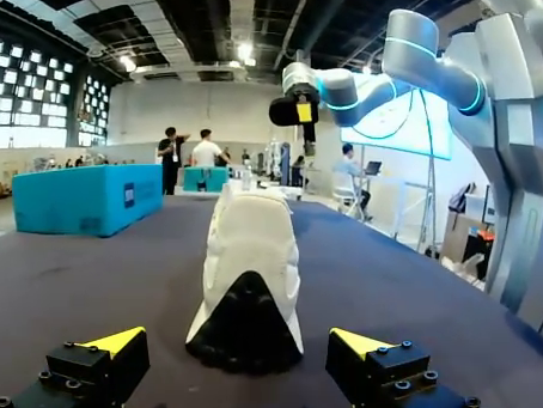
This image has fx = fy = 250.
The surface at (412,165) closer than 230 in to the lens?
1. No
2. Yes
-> 2
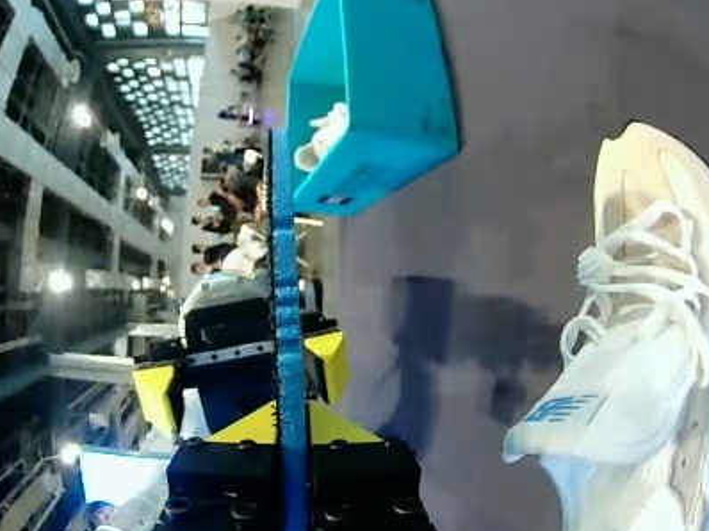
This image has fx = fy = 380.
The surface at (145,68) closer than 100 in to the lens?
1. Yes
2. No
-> 2
